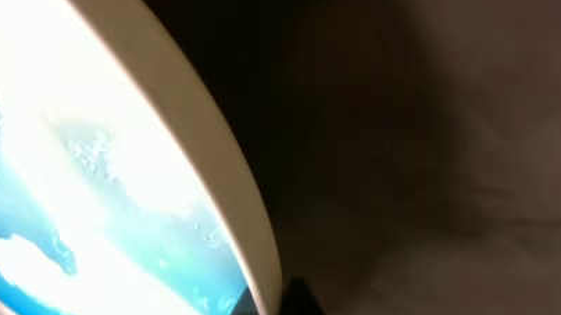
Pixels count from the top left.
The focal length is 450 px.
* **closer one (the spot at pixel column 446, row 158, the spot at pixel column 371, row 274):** The spot at pixel column 446, row 158.
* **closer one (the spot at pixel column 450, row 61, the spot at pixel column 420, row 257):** The spot at pixel column 450, row 61.
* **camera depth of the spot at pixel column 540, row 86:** 0.07 metres.
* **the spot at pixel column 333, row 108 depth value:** 0.09 metres.
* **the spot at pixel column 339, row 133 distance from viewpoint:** 0.09 metres.
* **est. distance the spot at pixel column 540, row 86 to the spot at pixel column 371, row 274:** 0.06 metres.
